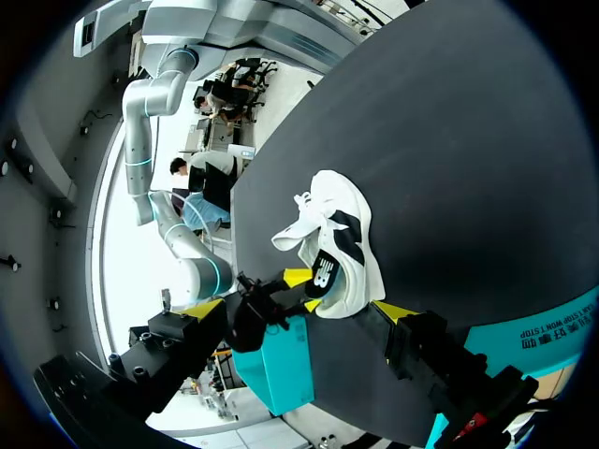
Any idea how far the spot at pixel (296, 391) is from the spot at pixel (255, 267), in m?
0.514
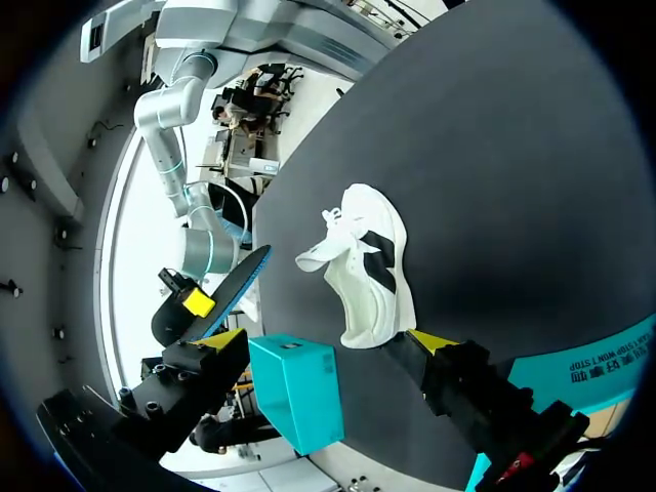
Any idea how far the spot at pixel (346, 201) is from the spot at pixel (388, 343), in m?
0.279
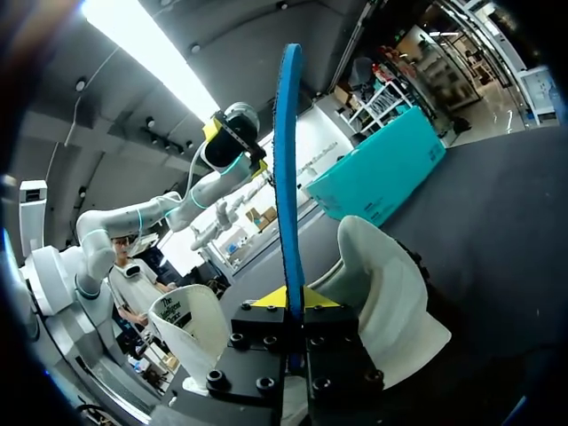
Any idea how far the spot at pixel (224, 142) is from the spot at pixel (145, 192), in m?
4.899
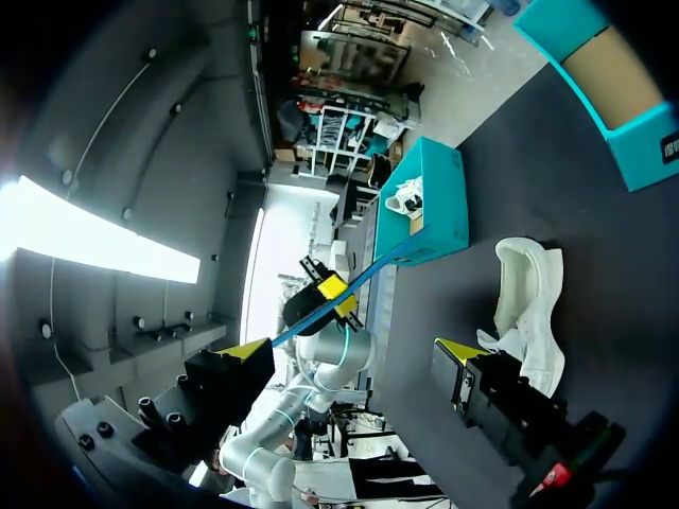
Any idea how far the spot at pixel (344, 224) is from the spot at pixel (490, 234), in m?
3.602
